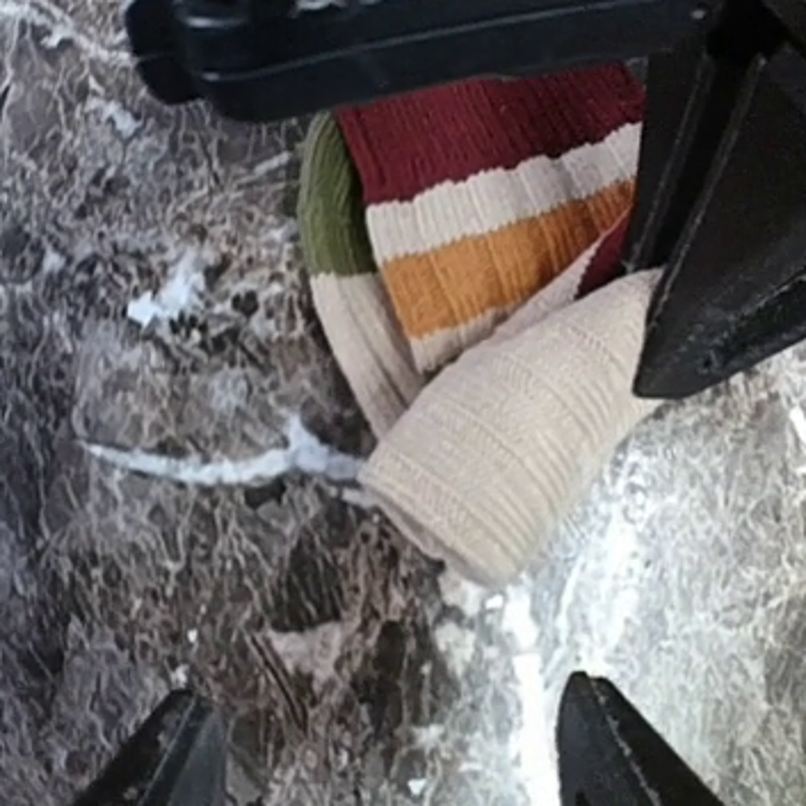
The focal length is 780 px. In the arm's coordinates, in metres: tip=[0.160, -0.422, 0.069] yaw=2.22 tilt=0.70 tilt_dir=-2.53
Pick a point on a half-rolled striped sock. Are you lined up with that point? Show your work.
Half-rolled striped sock: at (350, 297)
Spot straight below the gripper: (380, 654)
Error right in the image: about -0.005 m
Error up in the image: about 0.073 m
Image right, in the arm's axes = (cos(yaw), sin(yaw)) = (cos(2.22), sin(2.22)) = (-0.605, 0.797)
Image up, in the arm's axes = (-sin(yaw), cos(yaw)) = (-0.797, -0.605)
Move = error right * image right + error up * image up = -0.005 * (-0.605, 0.797) + 0.073 * (-0.797, -0.605) = (-0.055, -0.048) m
Target = tip + move = (0.160, -0.422) + (-0.055, -0.048) = (0.105, -0.470) m
Length of the move = sqrt((-0.055)^2 + (-0.048)^2) = 0.073 m
Lined up (within 0.02 m)? 0.073 >= 0.02, so no
